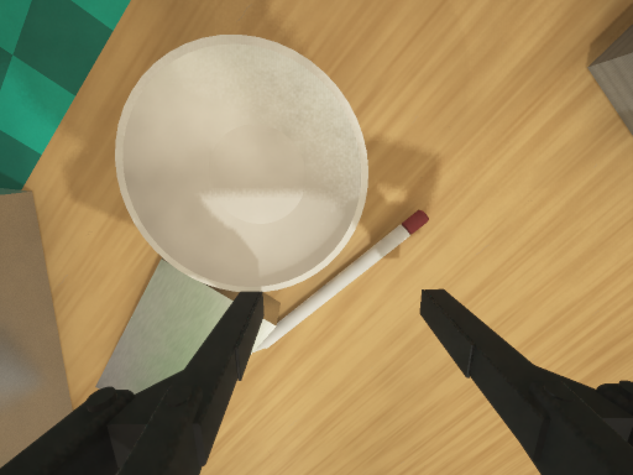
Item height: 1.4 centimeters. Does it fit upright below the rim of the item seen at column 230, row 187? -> Yep.
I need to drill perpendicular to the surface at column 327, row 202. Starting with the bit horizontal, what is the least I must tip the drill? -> 46 degrees.
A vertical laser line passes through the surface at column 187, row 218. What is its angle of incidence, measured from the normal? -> 46 degrees.
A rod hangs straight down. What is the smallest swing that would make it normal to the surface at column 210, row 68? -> 59 degrees.
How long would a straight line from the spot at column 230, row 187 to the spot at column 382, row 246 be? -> 7.8 centimeters.
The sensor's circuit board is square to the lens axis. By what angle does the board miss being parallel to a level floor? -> 17 degrees.
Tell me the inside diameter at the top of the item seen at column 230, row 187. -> 8.6 centimeters.
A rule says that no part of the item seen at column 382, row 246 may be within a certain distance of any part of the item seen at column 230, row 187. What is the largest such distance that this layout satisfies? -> 2.5 centimeters.
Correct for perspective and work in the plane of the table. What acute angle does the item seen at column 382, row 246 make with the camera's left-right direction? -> 41 degrees.
